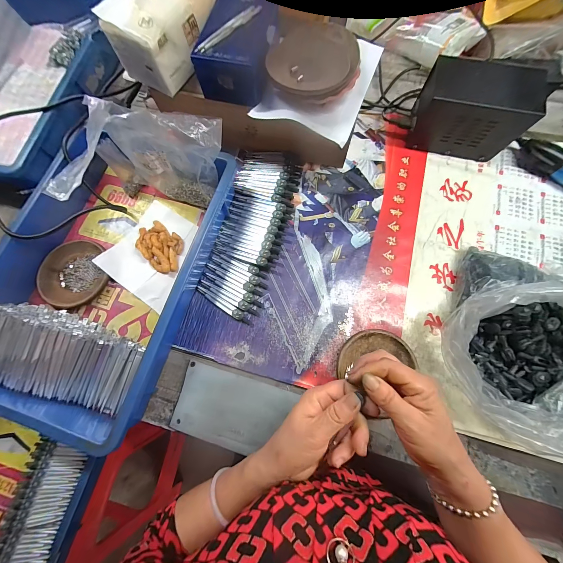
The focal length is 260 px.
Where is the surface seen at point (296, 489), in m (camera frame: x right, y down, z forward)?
(0.015, 0.204, 0.250)

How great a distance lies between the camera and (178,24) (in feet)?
1.154

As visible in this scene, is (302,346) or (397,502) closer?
(397,502)

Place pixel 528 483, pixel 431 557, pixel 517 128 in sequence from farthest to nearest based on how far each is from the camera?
1. pixel 517 128
2. pixel 528 483
3. pixel 431 557

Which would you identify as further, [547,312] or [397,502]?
[547,312]

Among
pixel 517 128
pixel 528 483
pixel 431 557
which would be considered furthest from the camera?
pixel 517 128

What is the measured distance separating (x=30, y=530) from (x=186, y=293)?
0.499m

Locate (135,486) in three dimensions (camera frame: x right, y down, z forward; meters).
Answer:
(-0.485, 0.680, 0.847)

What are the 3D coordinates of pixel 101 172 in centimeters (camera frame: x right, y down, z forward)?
(-33.3, -20.1, 47.1)

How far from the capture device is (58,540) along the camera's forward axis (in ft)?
1.327

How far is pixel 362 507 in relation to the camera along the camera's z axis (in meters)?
0.234

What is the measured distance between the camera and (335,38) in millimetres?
374

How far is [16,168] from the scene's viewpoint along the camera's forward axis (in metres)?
0.410

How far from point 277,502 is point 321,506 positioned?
0.041 metres

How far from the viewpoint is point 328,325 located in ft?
1.306

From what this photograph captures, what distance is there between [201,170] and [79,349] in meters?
0.314

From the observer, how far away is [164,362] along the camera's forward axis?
38.1 centimetres

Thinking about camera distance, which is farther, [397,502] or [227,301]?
[227,301]

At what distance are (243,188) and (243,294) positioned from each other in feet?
0.645

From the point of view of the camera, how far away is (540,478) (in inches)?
13.08

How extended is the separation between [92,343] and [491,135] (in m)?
0.687

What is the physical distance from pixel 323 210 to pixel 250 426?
36.0 cm

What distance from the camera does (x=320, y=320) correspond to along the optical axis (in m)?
0.400
